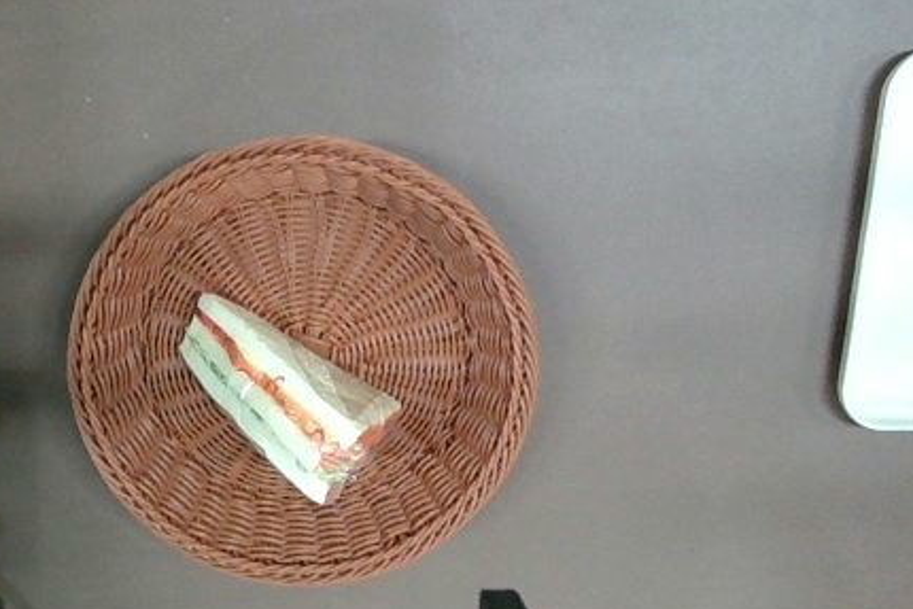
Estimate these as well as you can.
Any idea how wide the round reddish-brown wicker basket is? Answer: about 29.4 centimeters
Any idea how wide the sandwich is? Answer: about 6.4 centimeters
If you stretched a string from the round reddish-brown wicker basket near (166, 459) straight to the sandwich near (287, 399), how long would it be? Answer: about 13.4 centimeters
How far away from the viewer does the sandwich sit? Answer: about 47.7 centimeters
